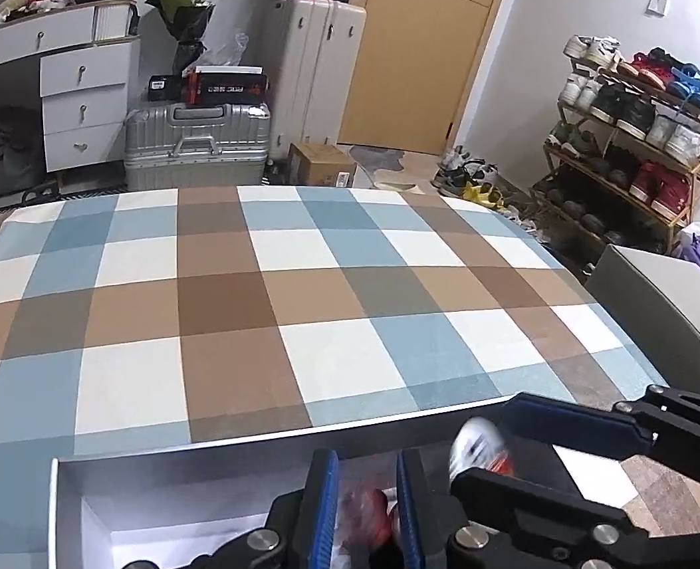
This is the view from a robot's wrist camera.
Between the spot at x=379, y=147 and the badge at x=476, y=449, the one that comes first in depth is the badge at x=476, y=449.
In this image, the depth of the open grey box at x=64, y=506 is roughly 8.9 centimetres.
Measured point to point, the checked tablecloth at x=233, y=306 and the badge at x=476, y=449 are 18.8 centimetres apart.
The checked tablecloth at x=233, y=306 appears at a camera distance of 26.6 centimetres.
The distance of the open grey box at x=64, y=506 from the spot at x=575, y=150 is about 168.2 centimetres.
For the spot at x=579, y=258 versus the spot at x=688, y=527, the deeper object is the spot at x=579, y=258.
The real-world distance between the spot at x=510, y=76 and the spot at x=579, y=258 is approximately 116.8 centimetres.
